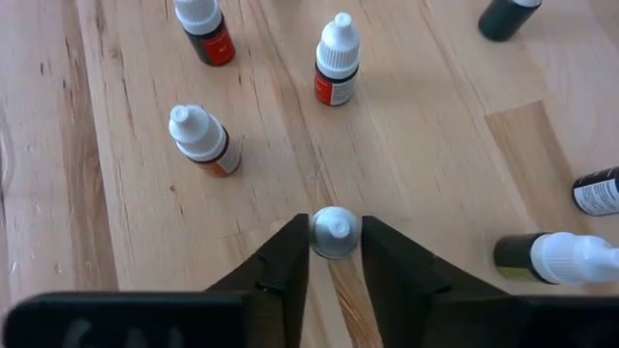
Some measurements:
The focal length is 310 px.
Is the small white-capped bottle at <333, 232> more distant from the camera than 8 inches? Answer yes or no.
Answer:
no
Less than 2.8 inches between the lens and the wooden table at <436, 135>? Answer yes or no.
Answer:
no
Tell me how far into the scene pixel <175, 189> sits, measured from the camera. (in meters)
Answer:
0.142 meters.
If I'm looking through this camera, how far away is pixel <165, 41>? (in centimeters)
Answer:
Pixel <165, 41> sits about 16.2 centimeters away.
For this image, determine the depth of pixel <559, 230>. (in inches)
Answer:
Close to 5.3 inches.
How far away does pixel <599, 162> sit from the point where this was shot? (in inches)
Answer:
5.6 inches, roughly.
